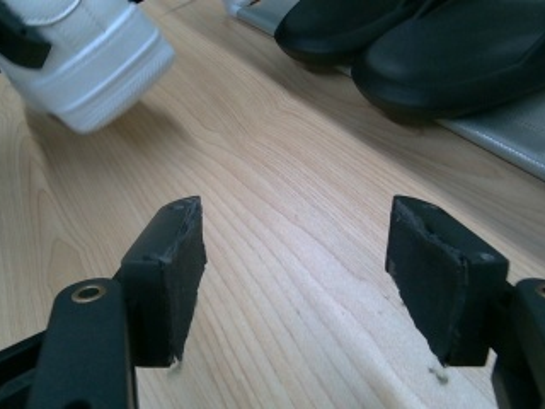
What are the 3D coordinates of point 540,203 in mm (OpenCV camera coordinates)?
(132, 0, 183)

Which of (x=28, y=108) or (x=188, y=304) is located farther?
(x=28, y=108)

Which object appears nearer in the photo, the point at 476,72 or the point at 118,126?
the point at 476,72

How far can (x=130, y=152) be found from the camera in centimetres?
27.9

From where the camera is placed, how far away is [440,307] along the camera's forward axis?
7.8 centimetres

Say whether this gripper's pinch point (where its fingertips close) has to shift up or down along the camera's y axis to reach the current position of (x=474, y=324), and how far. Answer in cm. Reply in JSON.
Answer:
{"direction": "down", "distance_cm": 1.7}

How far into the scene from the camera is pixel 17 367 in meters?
0.063

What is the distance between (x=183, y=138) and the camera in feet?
0.906

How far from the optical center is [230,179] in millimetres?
238

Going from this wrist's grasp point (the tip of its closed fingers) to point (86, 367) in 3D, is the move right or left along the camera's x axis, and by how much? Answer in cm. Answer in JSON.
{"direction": "left", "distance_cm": 3.4}

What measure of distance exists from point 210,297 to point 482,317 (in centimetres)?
14.0

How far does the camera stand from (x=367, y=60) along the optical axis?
0.224 meters

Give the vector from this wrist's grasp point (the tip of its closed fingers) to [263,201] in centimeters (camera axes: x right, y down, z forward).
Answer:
(-1.3, -0.8, 10.9)

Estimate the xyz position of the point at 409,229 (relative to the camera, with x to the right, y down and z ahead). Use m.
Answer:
(0.032, 0.006, 0.088)

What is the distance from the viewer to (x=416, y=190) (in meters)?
0.203

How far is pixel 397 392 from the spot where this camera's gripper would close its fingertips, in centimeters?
8.7

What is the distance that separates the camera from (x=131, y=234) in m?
0.228

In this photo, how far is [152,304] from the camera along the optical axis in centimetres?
7.0

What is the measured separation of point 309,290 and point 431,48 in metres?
0.158

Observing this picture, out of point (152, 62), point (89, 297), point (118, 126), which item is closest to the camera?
point (89, 297)

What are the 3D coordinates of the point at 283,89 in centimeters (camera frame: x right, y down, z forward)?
(0.8, -8.9, 28.7)

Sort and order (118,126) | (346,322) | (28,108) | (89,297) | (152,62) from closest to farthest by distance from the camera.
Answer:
(89,297) → (346,322) → (152,62) → (118,126) → (28,108)

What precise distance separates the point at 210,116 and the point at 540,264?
0.744ft

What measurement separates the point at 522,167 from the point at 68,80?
0.247m

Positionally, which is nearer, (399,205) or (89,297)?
(89,297)

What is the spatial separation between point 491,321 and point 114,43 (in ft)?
0.689

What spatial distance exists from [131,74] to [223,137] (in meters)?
0.077
